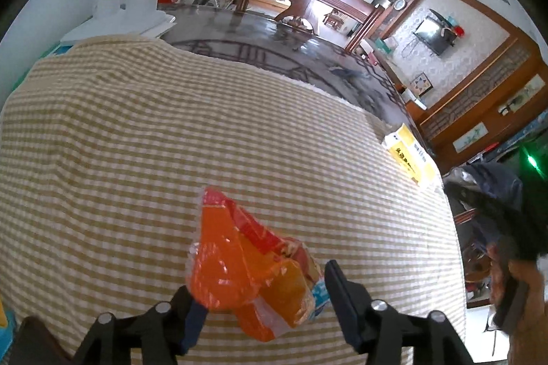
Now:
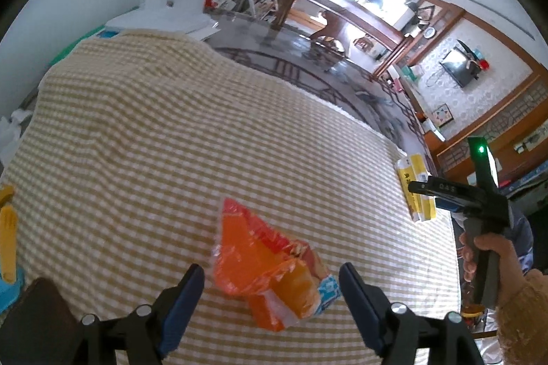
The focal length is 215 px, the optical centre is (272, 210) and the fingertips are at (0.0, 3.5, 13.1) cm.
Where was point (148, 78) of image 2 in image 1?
[102, 86]
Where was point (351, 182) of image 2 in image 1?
[333, 163]
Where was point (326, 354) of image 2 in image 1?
[330, 354]
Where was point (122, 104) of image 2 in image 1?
[77, 119]
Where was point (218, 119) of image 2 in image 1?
[179, 116]
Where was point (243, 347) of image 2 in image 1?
[239, 361]
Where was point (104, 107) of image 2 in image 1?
[59, 127]
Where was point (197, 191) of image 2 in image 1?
[163, 199]
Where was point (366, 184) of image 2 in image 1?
[350, 163]
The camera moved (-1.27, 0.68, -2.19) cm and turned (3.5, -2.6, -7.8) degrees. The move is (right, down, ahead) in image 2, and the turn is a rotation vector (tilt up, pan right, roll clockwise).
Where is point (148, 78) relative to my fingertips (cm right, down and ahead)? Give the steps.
In image 1: (102, 86)
Lens distortion: too large to triangulate
Estimated depth: about 18.0 cm
Right of the camera: about -14.2 cm
Down from the camera: about -15.1 cm
From the fingertips = (right, down, depth) - fingertips = (-14.2, -15.1, 18.0) - (0.0, 3.5, 13.1) = (-14.2, -18.6, 4.9) cm
Between the fingers? no
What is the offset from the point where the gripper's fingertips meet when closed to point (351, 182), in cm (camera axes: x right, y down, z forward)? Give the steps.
In image 1: (333, 163)
Lens distortion: small
Corrected for the turn = (333, 163) rotated by (-3.5, 2.6, 7.8) degrees = (348, 185)
Parallax in x = 348 - 351 = -3 px, too small to triangulate
Estimated depth: about 26.7 cm
Right of the camera: about 10.3 cm
Down from the camera: about -3.6 cm
From the fingertips = (right, down, depth) - fingertips = (10.3, -3.6, 26.7) - (0.0, 3.5, 13.1) = (10.3, -7.1, 13.6) cm
Between the fingers? no
